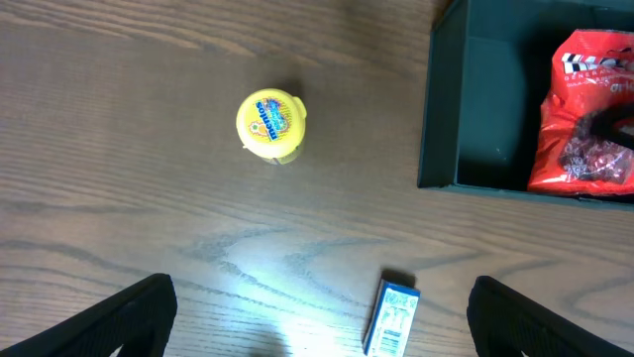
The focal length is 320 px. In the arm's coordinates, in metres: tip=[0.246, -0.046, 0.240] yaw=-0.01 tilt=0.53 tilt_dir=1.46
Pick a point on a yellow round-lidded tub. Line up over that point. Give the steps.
Yellow round-lidded tub: pixel (271, 113)
Spot straight below the gripper: (303, 227)
Offset right in the image ≈ -0.028 m
Offset up in the image ≈ 0.097 m
Image right, in the arm's axes = (cos(yaw), sin(yaw)) = (cos(-0.01), sin(-0.01)) = (1.000, -0.010)
Image up, in the arm's axes = (-sin(yaw), cos(yaw)) = (0.010, 1.000)
Move = offset right × image right + offset up × image up = -0.028 × (1.000, -0.010) + 0.097 × (0.010, 1.000) = (-0.027, 0.097) m
Target = tip + move = (0.246, -0.046) + (-0.027, 0.097) = (0.219, 0.051) m
Distance to move = √((-0.027)² + 0.097²) = 0.101 m
Lined up to begin with (within 0.02 m)? 0.101 ≥ 0.02, so no
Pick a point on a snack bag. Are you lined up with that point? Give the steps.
Snack bag: pixel (584, 165)
Spot straight below the gripper: (303, 227)
Offset right in the image ≈ 0.247 m
Offset up in the image ≈ 0.062 m
Image right, in the arm's axes = (cos(yaw), sin(yaw)) = (cos(-0.01), sin(-0.01)) = (1.000, -0.010)
Image up, in the arm's axes = (-sin(yaw), cos(yaw)) = (0.010, 1.000)
Move = offset right × image right + offset up × image up = 0.247 × (1.000, -0.010) + 0.062 × (0.010, 1.000) = (0.248, 0.060) m
Target = tip + move = (0.246, -0.046) + (0.248, 0.060) = (0.494, 0.014) m
Distance to move = √(0.248² + 0.060²) = 0.255 m
Lined up (within 0.02 m)? 0.255 ≥ 0.02, so no
